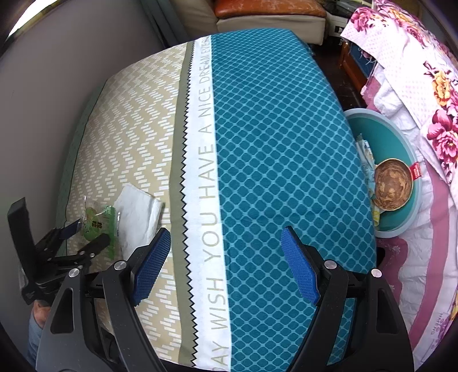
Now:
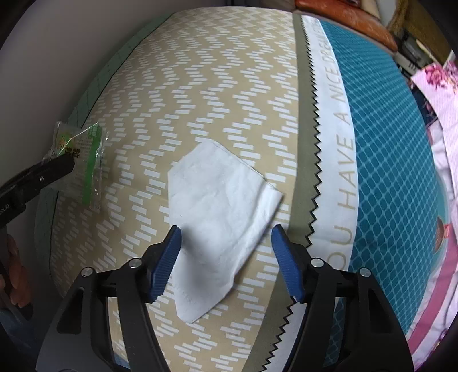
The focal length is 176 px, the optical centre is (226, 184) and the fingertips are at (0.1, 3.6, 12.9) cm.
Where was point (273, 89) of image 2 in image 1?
[158, 133]
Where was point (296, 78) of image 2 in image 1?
[174, 115]
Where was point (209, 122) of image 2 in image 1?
[127, 172]
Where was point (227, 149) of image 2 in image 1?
[134, 186]
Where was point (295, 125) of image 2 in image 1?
[170, 154]
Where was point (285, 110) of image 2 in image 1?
[164, 146]
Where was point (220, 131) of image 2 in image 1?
[132, 176]
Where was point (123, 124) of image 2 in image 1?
[90, 187]
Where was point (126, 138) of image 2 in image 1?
[92, 195]
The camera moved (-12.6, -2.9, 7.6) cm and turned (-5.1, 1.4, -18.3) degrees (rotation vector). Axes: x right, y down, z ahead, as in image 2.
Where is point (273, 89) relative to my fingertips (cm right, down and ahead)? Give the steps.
In image 1: (158, 133)
Lens distortion: too large to triangulate
Depth ≈ 16.1 cm
Right of the camera ≈ 5.0 cm
Down from the camera ≈ -10.0 cm
From the fingertips = (right, down, depth) - fingertips = (5.0, -10.0, 16.1) - (0.1, 3.6, 12.9) = (4.9, -13.6, 3.2) cm
Between the fingers? no
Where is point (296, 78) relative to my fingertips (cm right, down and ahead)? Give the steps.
In image 1: (174, 115)
Lens distortion: too large to triangulate
Depth ≈ 16.3 cm
Right of the camera ≈ 8.0 cm
Down from the camera ≈ -12.1 cm
From the fingertips = (right, down, depth) - fingertips = (8.0, -12.1, 16.3) - (0.1, 3.6, 12.9) = (7.9, -15.7, 3.4) cm
Between the fingers? no
